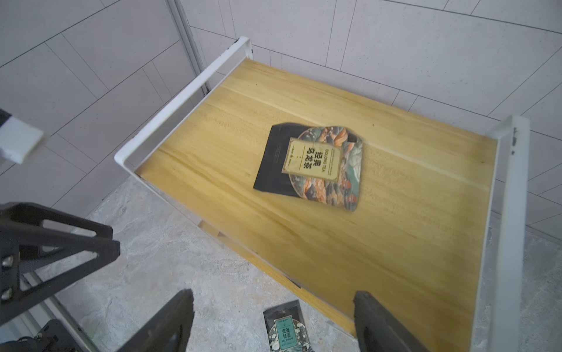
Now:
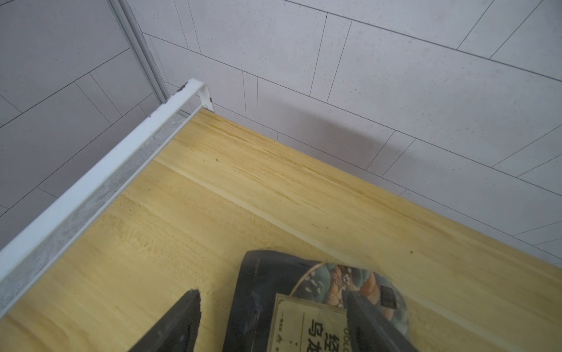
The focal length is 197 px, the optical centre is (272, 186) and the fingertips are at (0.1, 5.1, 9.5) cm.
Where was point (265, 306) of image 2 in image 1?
[284, 143]
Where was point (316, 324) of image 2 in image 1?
[311, 149]
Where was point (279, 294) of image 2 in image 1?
[292, 138]
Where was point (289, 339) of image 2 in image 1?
[296, 156]
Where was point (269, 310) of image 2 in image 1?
[286, 145]
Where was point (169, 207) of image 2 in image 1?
[231, 107]
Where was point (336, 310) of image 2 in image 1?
[322, 143]
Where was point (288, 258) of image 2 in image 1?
[297, 124]
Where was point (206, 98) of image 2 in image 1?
[249, 50]
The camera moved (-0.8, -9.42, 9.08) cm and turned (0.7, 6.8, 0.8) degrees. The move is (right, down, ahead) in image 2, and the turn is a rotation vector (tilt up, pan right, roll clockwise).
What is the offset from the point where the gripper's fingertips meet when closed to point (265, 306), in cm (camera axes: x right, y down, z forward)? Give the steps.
In image 1: (284, 143)
Lens distortion: small
Without the rotation = (284, 143) rotated by (-0.7, -6.8, -0.8) degrees = (260, 146)
Disparity in y = 146 − 306 = -160 px
Pixels from centre = 146 − 186 = -40 px
Depth = (focal length × move down − pixels from centre × move ahead) / disparity = (197 × (-9.42) − (-40) × 9.08) / (-160) = (-1855.74 − (-363.2)) / (-160) = -1492.54 / (-160) = 9.3 cm
Right of the camera ≈ -0.3 cm
Down from the camera ≈ 5.3 cm
Offset = (right, down, depth) − fingertips = (-0.3, 5.3, 9.3) − (0.1, 5.1, 9.5) = (-0.4, 0.2, -0.2) cm
Would the fingertips close on that exact spot? yes
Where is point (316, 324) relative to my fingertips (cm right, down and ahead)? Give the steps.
In image 1: (311, 149)
Lens distortion: small
Without the rotation = (311, 149) rotated by (-0.7, -6.8, -0.8) degrees = (287, 152)
Disparity in y = 152 − 324 = -172 px
Pixels from centre = 152 − 186 = -34 px
Depth = (focal length × move down − pixels from centre × move ahead) / disparity = (197 × (-9.42) − (-34) × 9.08) / (-172) = (-1855.74 − (-308.72)) / (-172) = -1547.02 / (-172) = 9.0 cm
Right of the camera ≈ 2.0 cm
Down from the camera ≈ 5.9 cm
Offset = (right, down, depth) − fingertips = (2.0, 5.9, 9.0) − (0.1, 5.1, 9.5) = (1.9, 0.8, -0.5) cm
Would the fingertips close on that exact spot? yes
